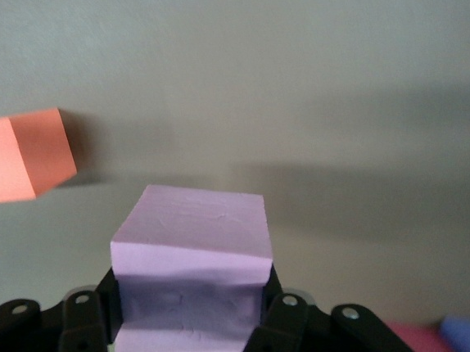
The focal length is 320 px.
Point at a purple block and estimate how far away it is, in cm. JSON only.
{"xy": [191, 250], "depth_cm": 12.0}
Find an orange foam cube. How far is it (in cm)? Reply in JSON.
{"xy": [9, 159], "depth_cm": 23.3}
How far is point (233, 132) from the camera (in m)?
0.265
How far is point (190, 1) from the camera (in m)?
0.239
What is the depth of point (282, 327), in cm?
9.5
